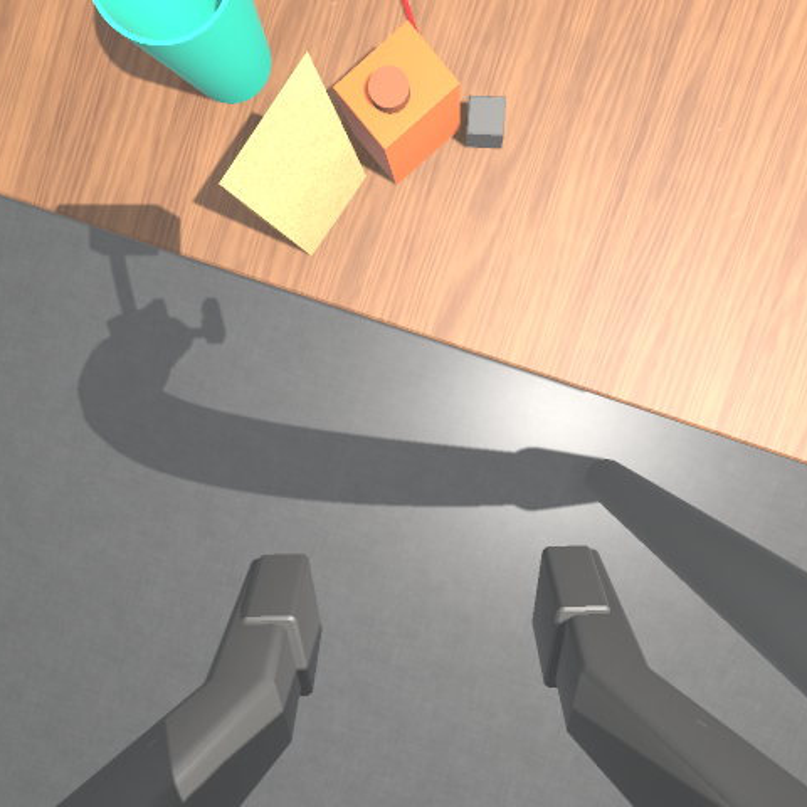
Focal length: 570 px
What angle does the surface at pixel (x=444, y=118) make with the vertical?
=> 0°.
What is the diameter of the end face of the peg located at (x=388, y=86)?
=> 2.5 cm.
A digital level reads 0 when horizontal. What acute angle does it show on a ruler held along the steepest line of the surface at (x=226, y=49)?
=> 82°.
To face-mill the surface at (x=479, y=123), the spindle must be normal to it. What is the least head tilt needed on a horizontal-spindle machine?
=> 88°.
